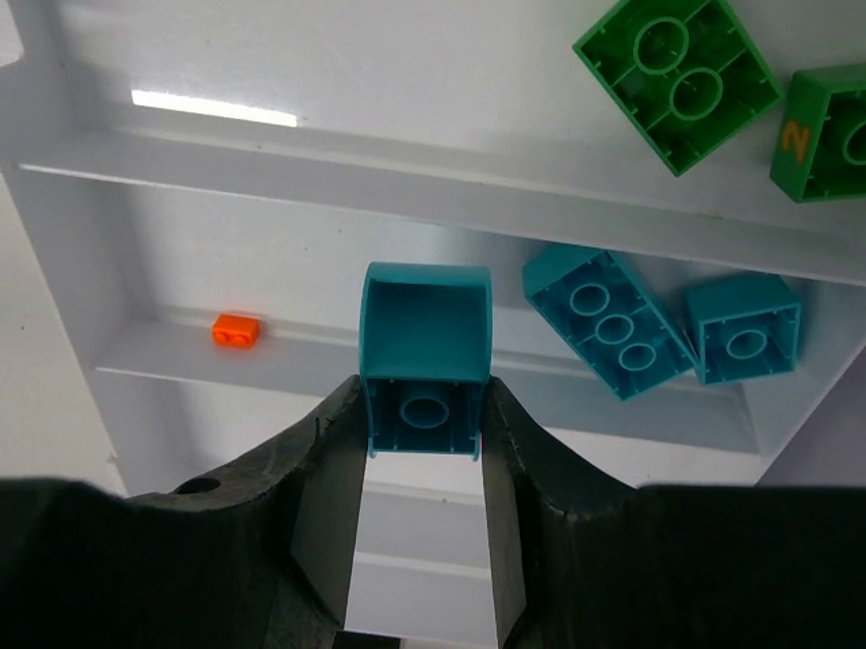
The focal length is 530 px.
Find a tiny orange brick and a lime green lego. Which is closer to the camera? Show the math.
Tiny orange brick: pixel (233, 330), depth ≈ 21.3 cm
Lime green lego: pixel (678, 64), depth ≈ 13.6 cm
Compare the depths: 13.6 < 21.3
Closer to the camera: lime green lego
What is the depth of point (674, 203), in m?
0.177
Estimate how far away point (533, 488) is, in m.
0.072
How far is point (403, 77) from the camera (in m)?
0.159
